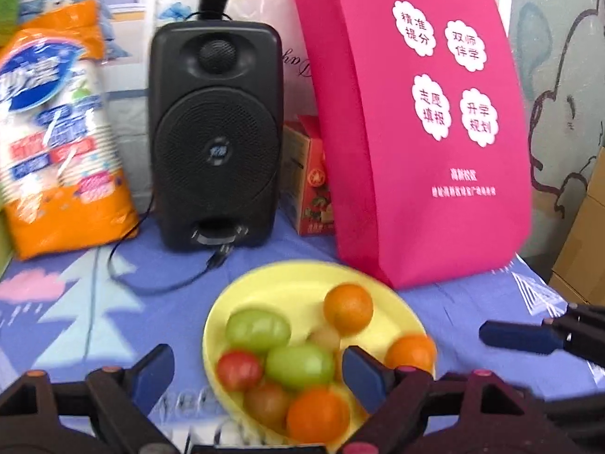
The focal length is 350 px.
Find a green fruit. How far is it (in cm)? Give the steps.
Position in the image: (256, 330)
Opposite edges: (226, 326), (290, 335)
Size in the image = sqrt((290 - 226)^2 + (335 - 326)^2) = 65 px
True size ≈ 4.6 cm
Depth = focal length * true size / size in the image = 350 * 4.6 / 65 = 24.8 cm
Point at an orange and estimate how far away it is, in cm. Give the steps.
Position in the image: (349, 305)
Opposite edges: (331, 290), (366, 326)
Size in the image = sqrt((366 - 331)^2 + (326 - 290)^2) = 50 px
True size ≈ 4.2 cm
Depth = focal length * true size / size in the image = 350 * 4.2 / 50 = 29.4 cm
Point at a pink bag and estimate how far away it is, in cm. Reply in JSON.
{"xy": [416, 82], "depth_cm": 29.5}
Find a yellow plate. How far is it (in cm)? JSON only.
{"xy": [289, 288], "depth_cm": 32.4}
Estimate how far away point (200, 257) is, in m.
0.360
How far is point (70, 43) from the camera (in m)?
0.265
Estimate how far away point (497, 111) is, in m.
0.335
